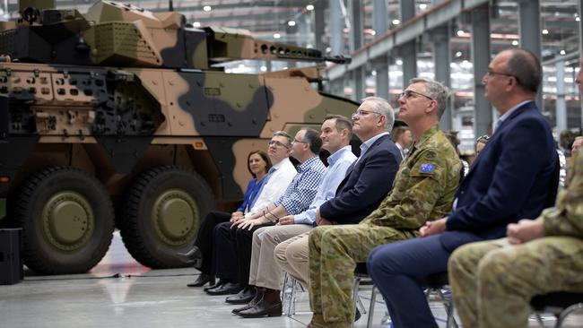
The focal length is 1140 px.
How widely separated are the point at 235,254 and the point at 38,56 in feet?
14.9

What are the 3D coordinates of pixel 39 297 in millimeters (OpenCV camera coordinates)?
(-2135, 1131, 9672)

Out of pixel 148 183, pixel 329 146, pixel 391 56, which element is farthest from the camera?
pixel 391 56

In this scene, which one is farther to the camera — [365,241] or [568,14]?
[568,14]

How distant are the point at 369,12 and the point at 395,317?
21980 mm

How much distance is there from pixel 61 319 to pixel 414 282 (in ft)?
12.7

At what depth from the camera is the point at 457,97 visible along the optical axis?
72.2 feet

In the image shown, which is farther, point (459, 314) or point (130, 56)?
point (130, 56)

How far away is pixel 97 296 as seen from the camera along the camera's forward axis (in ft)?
31.7

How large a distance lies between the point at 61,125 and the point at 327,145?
5.19 metres

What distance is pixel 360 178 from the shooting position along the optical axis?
20.9 ft

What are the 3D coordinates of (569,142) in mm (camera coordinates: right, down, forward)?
(2660, -210, 10883)

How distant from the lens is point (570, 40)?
16422mm

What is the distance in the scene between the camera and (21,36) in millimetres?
12539

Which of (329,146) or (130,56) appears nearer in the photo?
(329,146)

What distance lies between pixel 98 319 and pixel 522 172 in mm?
4228

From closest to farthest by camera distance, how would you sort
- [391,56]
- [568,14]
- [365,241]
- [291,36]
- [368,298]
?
[365,241], [368,298], [568,14], [391,56], [291,36]

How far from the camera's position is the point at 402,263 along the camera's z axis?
4.80 meters

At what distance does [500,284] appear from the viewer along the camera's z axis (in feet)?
12.3

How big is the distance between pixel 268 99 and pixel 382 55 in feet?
39.1

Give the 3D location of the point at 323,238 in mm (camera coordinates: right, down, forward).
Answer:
(163, 384, 5840)

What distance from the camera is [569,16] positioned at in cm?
1631

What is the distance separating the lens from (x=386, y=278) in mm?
4875
